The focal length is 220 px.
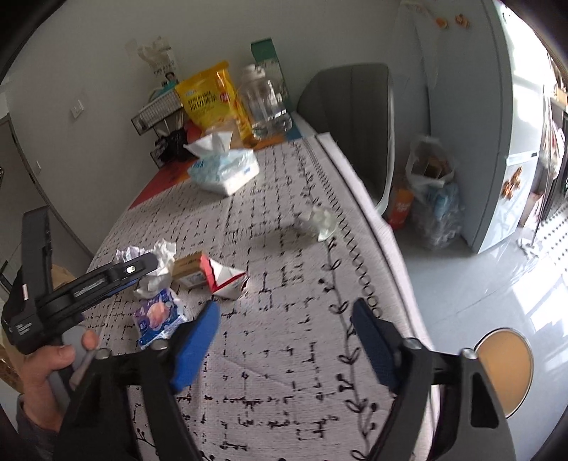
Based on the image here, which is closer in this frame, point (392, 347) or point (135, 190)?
point (392, 347)

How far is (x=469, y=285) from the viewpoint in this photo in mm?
748

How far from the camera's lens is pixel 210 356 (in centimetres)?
18.1

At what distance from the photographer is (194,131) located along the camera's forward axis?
0.638 meters

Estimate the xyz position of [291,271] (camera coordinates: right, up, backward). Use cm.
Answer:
(0.8, -2.9, -22.6)

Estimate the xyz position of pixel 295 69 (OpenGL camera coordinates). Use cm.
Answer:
(5.2, 75.4, -72.0)

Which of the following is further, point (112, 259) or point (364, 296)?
point (112, 259)

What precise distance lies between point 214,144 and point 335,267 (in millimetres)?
320

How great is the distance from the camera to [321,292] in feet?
0.649

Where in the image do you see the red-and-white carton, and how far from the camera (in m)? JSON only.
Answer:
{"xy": [224, 278], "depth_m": 0.237}

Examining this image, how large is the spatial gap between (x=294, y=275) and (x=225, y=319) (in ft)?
0.275

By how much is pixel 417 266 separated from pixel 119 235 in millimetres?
1202

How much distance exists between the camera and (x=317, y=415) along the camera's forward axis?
4.80 inches

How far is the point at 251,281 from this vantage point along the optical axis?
232 mm

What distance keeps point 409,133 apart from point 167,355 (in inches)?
50.01

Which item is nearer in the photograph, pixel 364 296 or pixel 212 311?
pixel 212 311

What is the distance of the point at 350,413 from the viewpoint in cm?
11.6

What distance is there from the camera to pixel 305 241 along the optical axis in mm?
249
